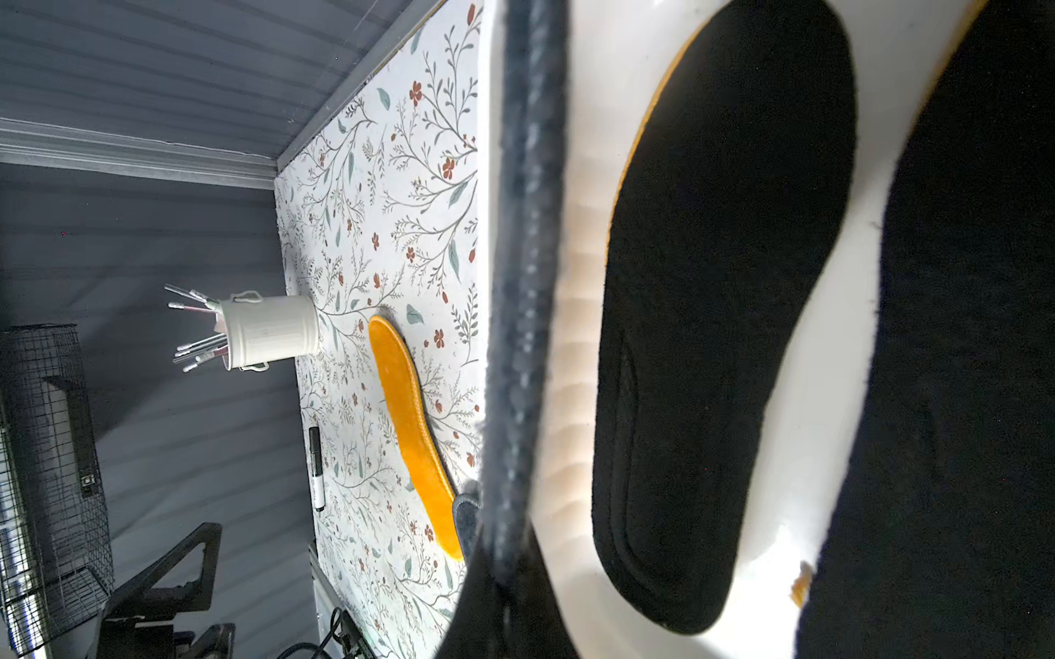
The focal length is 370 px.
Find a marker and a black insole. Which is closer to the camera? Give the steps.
Marker: at (313, 431), depth ~ 63.1 cm
Black insole: at (731, 207), depth ~ 13.0 cm
Depths: 13.0 < 63.1
Closer: black insole
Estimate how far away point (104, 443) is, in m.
0.594
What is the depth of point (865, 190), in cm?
11.7
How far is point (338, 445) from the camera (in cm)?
56.7
